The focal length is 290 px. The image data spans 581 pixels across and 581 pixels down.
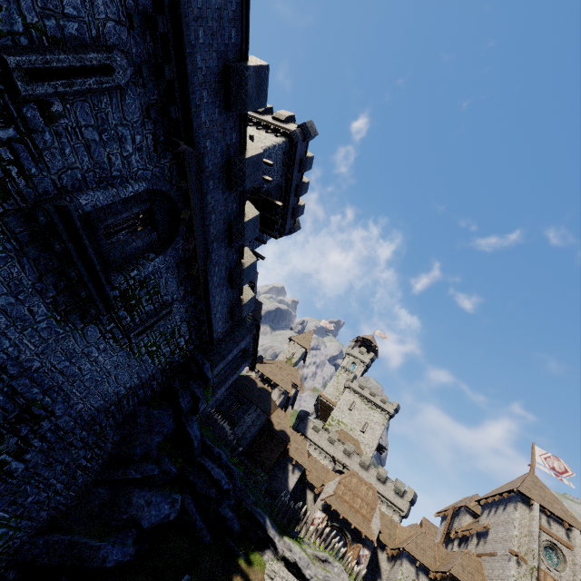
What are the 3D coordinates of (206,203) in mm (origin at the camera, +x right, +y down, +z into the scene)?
(-3419, -3530, 11828)

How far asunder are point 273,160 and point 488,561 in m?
41.3

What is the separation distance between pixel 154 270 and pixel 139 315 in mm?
2121

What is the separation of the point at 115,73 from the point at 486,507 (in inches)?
1792

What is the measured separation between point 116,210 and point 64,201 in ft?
7.10

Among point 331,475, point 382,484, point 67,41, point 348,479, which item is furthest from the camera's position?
point 382,484

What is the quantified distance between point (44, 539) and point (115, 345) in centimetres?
890

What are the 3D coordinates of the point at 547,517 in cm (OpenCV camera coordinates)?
(2391, 2112, 2698)

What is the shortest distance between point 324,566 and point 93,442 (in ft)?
63.5

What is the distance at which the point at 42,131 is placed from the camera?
6777 millimetres

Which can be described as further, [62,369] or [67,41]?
[62,369]

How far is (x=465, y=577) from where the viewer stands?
25.4m

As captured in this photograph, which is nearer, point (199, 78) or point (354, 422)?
point (199, 78)

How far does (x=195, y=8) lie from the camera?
786cm

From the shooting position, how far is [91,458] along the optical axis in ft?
44.6

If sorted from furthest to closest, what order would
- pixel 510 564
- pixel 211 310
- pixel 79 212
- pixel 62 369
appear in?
pixel 510 564 > pixel 211 310 > pixel 62 369 > pixel 79 212

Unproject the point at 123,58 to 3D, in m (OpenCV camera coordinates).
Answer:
(-4.20, -5.85, 7.33)

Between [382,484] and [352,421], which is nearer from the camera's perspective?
[382,484]

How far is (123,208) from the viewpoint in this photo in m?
9.78

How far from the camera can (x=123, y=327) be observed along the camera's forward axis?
11898 millimetres

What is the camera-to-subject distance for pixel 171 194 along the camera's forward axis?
10570mm

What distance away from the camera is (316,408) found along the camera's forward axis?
6366cm

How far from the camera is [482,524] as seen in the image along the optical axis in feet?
99.6
